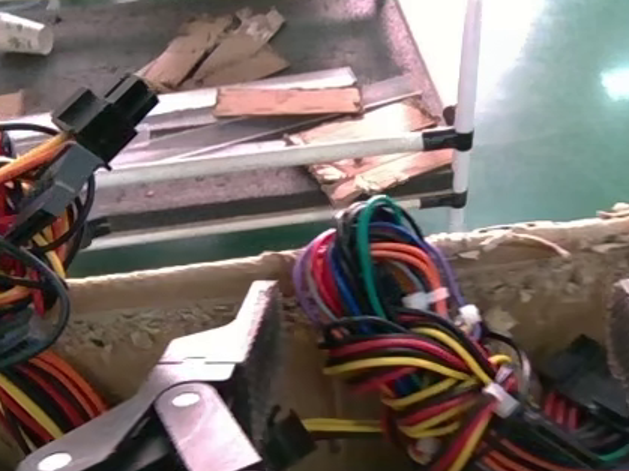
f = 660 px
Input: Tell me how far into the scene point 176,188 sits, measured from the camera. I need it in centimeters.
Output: About 105.3 cm.
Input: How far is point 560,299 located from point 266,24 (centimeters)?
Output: About 125.7 cm.
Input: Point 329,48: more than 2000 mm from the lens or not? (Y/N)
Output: N.
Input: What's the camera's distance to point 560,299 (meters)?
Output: About 0.187 m.
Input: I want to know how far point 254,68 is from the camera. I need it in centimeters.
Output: About 125.1 cm.
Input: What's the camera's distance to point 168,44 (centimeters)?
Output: About 135.2 cm.
